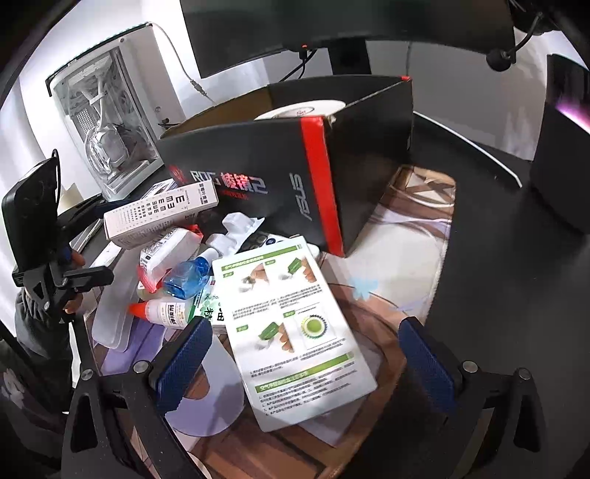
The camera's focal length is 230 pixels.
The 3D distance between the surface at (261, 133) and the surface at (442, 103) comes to 51.0 centimetres.
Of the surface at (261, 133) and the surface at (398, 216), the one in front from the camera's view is the surface at (261, 133).
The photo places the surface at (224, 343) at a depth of 14.6 centimetres.
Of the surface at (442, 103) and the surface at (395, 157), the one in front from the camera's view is the surface at (395, 157).
